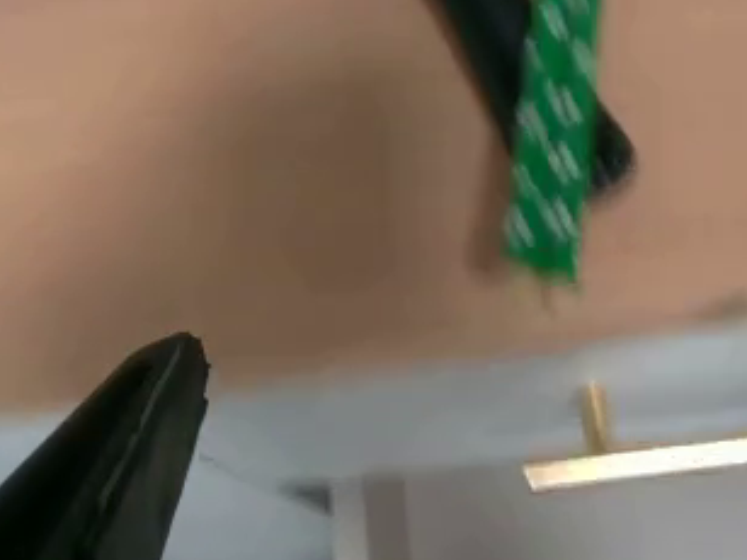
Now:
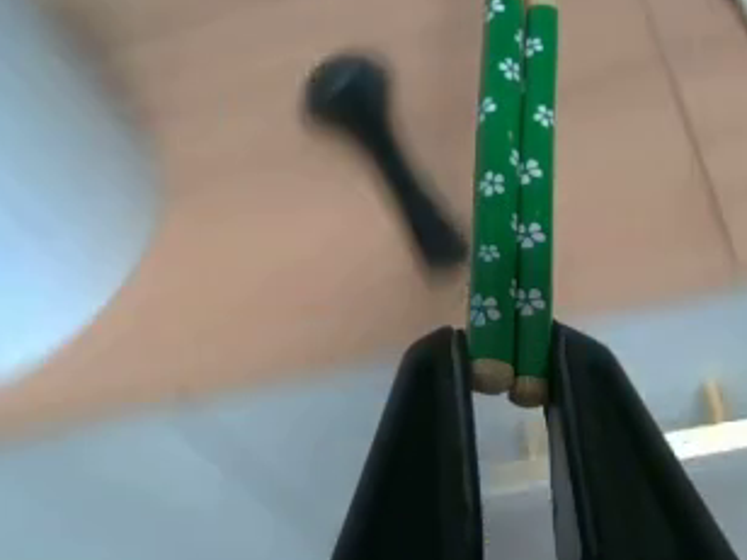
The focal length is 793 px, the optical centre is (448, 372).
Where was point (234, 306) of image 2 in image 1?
[133, 220]
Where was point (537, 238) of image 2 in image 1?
moved
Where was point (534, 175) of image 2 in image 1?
moved
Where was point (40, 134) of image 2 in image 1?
out of view
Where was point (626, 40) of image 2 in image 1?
out of view
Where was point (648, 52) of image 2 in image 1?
out of view
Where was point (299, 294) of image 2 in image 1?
[259, 205]
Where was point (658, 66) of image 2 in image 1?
out of view
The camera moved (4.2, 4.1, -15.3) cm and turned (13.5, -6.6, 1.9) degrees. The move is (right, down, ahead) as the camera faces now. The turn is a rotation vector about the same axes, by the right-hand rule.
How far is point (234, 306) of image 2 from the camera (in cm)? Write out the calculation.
Same point in image 1: (133, 220)
Lens distortion: small
Without the rotation = (133, 220) rotated by (-13.5, 6.6, -1.9) degrees = (237, 419)
Shift in y = 419 - 306 = 113 px
Pixels from centre = 419 - 372 = 47 px
Depth = (focal length * move down - pixels from centre * move ahead) / shift = (793 * 4.1 - 47 * (-15.3)) / 113 = (3251.3 - (-719.1)) / 113 = 3970.4 / 113 = 35.1 cm
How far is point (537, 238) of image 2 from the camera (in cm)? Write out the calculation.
Same point in image 1: it moved, so can't triangulate
Estimated depth ~ 14.3 cm
